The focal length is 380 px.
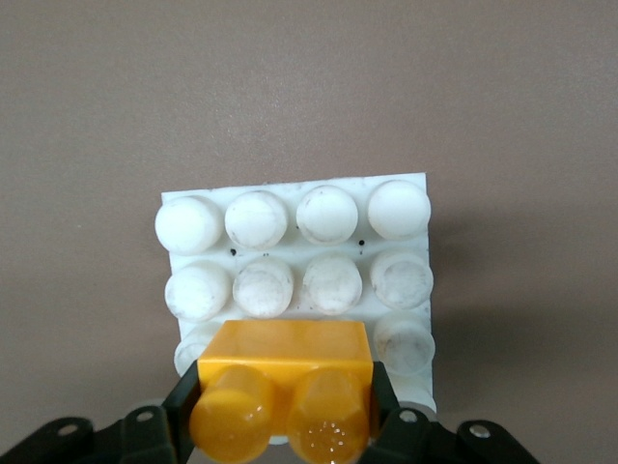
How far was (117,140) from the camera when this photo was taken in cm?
18.4

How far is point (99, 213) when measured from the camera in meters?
0.19

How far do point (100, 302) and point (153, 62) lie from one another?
0.12 meters

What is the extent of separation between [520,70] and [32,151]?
24.1cm

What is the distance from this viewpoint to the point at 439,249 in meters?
0.19

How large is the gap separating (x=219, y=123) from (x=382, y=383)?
0.14 m

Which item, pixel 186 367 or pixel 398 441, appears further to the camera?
pixel 186 367

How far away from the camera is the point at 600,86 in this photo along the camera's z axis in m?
0.17

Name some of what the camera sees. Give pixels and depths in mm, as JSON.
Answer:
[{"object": "small orange-yellow two-stud plastic block", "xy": [287, 387], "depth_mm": 136}]

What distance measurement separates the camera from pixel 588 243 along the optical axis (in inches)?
7.24

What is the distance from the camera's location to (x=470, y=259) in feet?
0.62

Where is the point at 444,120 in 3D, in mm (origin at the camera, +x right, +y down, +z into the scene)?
(63, -55, 178)

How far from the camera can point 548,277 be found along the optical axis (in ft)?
0.61

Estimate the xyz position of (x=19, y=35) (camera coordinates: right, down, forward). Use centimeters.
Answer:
(-14.0, -9.6, 17.8)

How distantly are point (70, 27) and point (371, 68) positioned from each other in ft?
0.47

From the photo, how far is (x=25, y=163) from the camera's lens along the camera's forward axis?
0.19 m

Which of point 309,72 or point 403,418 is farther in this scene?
point 309,72
